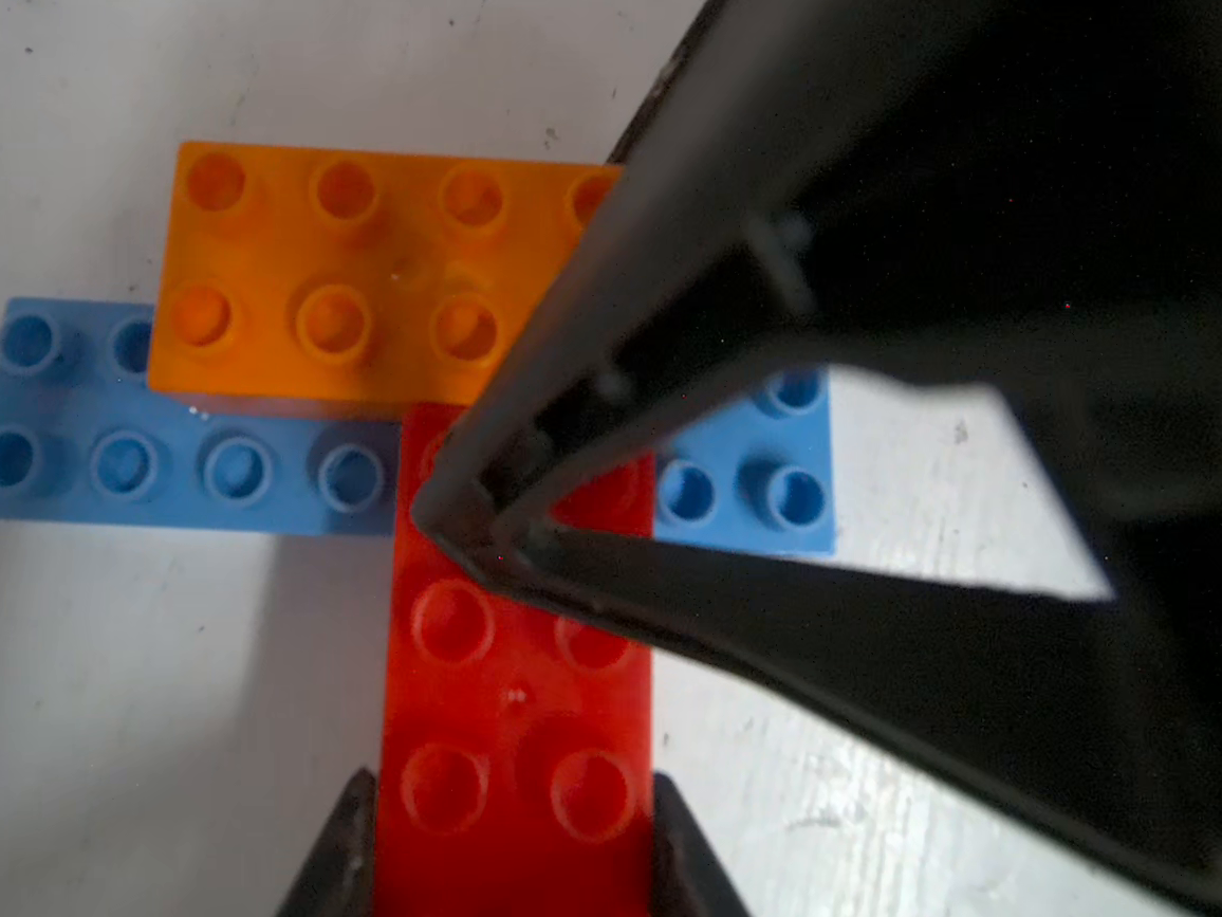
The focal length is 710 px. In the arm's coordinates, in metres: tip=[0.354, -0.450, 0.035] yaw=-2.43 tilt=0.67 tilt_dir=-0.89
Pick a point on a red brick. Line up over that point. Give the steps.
Red brick: pixel (520, 681)
Spot straight below the gripper: (508, 794)
Error right in the image ≈ 0.000 m
Error up in the image ≈ 0.016 m
Image right, in the arm's axes = (cos(yaw), sin(yaw)) = (cos(-2.43), sin(-2.43)) = (-0.757, -0.653)
Image up, in the arm's axes = (-sin(yaw), cos(yaw)) = (0.653, -0.757)
Move = error right * image right + error up * image up = 0.000 * (-0.757, -0.653) + 0.016 * (0.653, -0.757) = (0.010, -0.012) m
New position = tip + move = (0.354, -0.450) + (0.010, -0.012) = (0.364, -0.462) m
Distance to move = sqrt(0.010^2 + (-0.012)^2) = 0.016 m
Lined up already (within 0.02 m)? 0.016 < 0.02, so yes
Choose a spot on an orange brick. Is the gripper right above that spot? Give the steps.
Orange brick: pixel (345, 267)
Spot straight below the gripper: (508, 794)
Error right in the image ≈ -0.022 m
Error up in the image ≈ 0.064 m
Image right, in the arm's axes = (cos(yaw), sin(yaw)) = (cos(-2.43), sin(-2.43)) = (-0.757, -0.653)
Image up, in the arm's axes = (-sin(yaw), cos(yaw)) = (0.653, -0.757)
Move = error right * image right + error up * image up = -0.022 * (-0.757, -0.653) + 0.064 * (0.653, -0.757) = (0.058, -0.034) m
New position = tip + move = (0.354, -0.450) + (0.058, -0.034) = (0.412, -0.484) m
Distance to move = sqrt(0.058^2 + (-0.034)^2) = 0.067 m
Lined up (within 0.02 m)? 0.067 >= 0.02, so no
